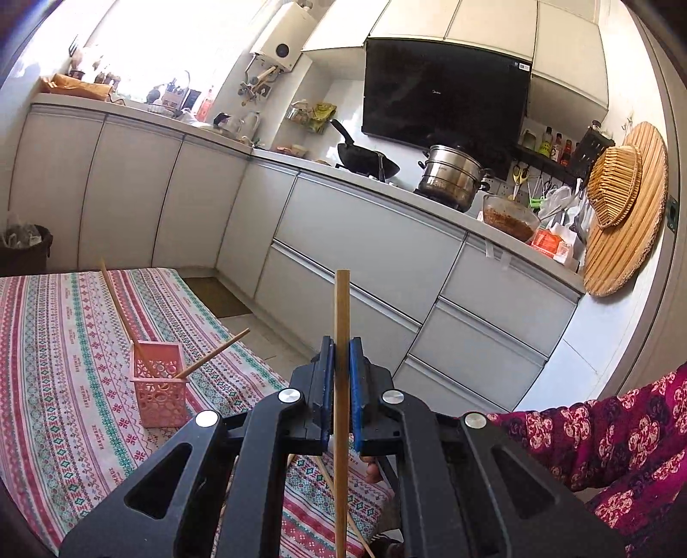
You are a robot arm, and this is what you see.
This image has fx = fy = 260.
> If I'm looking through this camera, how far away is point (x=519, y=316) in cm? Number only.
66.5
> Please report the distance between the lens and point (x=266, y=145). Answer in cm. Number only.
153.0
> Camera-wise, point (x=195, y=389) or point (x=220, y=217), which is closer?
point (x=195, y=389)
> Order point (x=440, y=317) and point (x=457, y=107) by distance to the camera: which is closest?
point (x=440, y=317)
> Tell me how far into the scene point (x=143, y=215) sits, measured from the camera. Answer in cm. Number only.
89.8
